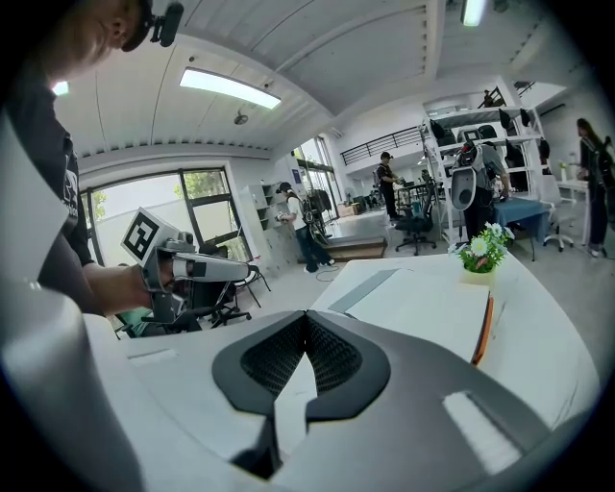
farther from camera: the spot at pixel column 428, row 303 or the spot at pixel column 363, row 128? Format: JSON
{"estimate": "spot at pixel column 363, row 128"}
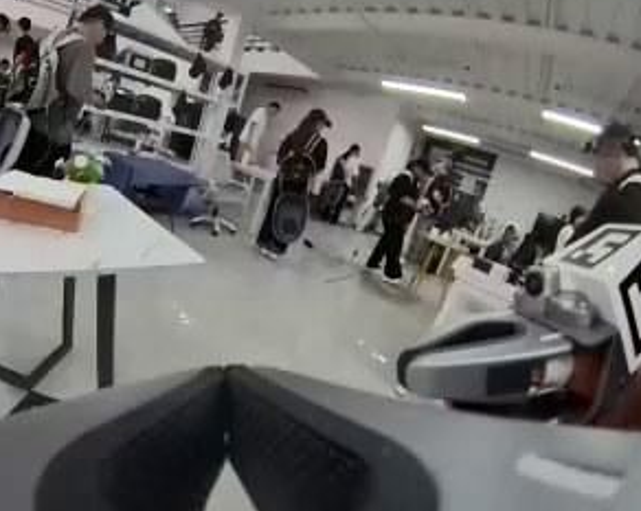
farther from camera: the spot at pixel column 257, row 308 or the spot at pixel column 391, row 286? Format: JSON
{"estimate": "spot at pixel column 391, row 286"}
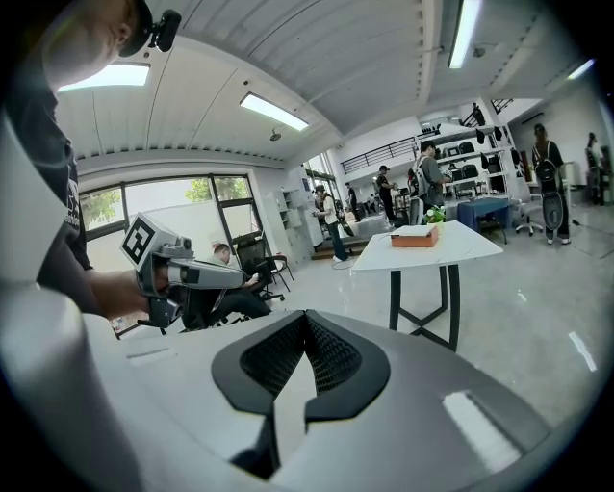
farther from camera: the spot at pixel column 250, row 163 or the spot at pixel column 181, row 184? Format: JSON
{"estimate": "spot at pixel column 250, row 163"}
